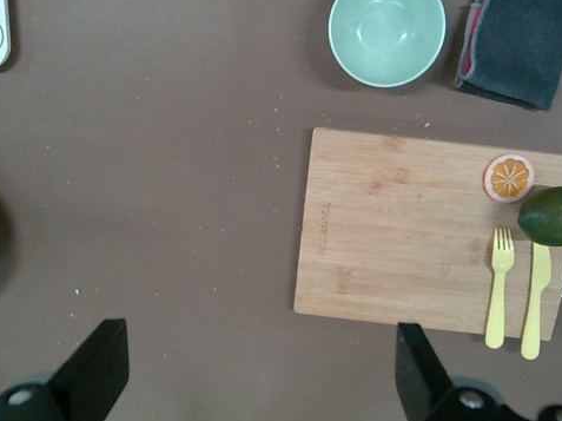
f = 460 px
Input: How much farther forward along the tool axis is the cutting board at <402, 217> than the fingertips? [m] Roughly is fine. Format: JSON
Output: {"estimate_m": 0.38}
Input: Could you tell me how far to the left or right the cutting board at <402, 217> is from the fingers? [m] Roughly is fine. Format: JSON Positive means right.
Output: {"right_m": 0.14}
